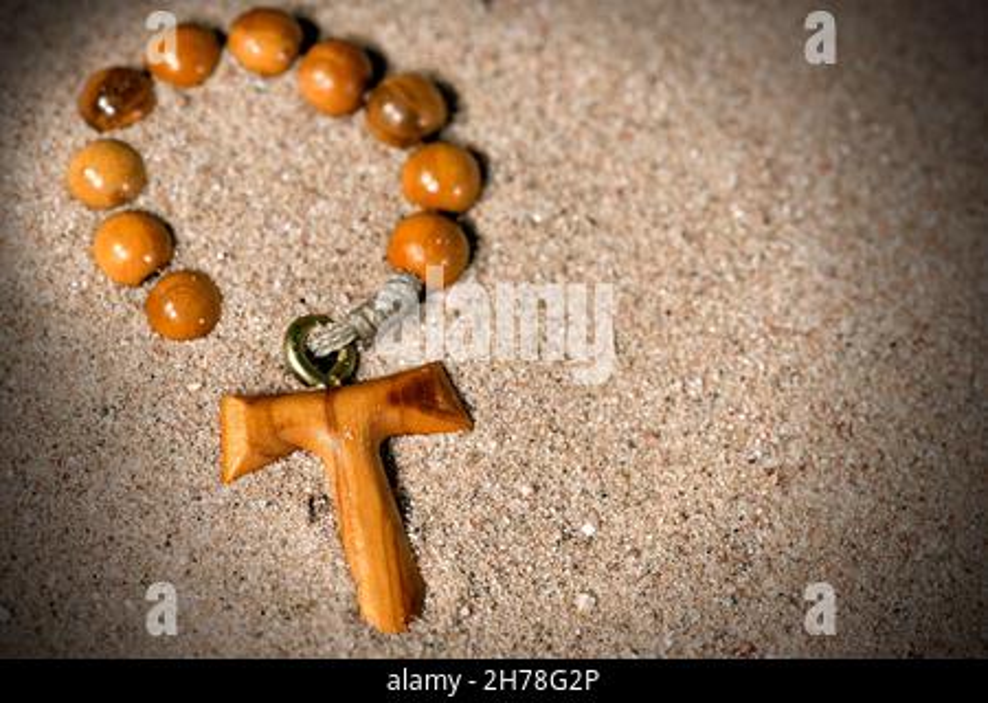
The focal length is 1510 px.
How much is the width of the wooden tau cross at (352, 469) (cm)? Reply in plain English.
Answer:
I'd say 2.3cm.
